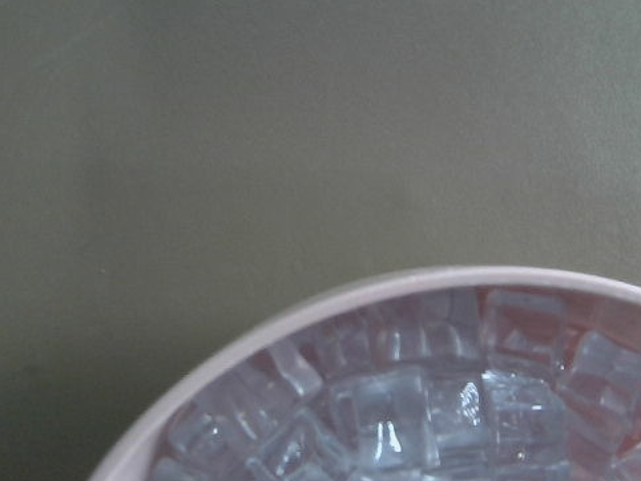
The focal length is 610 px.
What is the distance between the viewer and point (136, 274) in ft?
0.734

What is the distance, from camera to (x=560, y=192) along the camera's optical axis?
0.223 m

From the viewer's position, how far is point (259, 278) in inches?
8.87

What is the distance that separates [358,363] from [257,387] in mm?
28

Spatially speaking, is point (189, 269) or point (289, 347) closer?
point (289, 347)

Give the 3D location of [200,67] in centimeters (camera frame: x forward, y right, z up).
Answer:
(21.3, -4.2, 6.0)

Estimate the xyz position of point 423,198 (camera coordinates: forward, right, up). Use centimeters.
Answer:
(22.2, 3.8, 1.5)

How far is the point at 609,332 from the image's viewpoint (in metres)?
0.179

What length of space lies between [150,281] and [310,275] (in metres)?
0.057

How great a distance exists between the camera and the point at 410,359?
0.553 feet

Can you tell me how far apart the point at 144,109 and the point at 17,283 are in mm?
77

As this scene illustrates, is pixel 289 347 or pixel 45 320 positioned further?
pixel 45 320

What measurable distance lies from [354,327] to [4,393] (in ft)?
0.468

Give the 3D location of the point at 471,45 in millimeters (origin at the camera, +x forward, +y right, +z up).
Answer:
(214, 53, 69)

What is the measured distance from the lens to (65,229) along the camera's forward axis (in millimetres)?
220

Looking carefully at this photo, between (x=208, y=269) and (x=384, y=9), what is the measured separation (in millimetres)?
111

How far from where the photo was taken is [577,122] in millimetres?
220

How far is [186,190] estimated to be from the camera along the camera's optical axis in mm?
219

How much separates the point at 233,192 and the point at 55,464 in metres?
0.122

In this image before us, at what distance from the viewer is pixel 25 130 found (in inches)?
8.44
